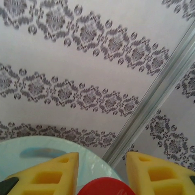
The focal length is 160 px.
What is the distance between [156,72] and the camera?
0.39 m

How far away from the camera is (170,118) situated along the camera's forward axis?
379mm

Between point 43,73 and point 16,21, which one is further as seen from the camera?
point 43,73

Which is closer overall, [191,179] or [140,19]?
[191,179]

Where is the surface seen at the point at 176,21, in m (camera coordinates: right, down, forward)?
(0.163, -0.155, 0.325)

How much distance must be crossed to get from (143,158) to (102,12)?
0.26m

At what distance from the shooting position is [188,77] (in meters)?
0.35

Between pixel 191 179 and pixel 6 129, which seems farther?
pixel 6 129

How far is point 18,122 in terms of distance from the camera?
357 millimetres

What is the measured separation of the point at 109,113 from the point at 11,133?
24.3cm

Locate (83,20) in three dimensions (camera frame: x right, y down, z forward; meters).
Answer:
(-0.023, -0.131, 0.275)

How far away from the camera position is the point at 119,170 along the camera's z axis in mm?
499

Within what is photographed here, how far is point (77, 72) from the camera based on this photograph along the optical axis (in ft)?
1.08

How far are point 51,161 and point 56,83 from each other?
26.5 centimetres

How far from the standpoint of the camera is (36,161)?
29.6 centimetres

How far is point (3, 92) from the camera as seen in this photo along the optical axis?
30.6cm
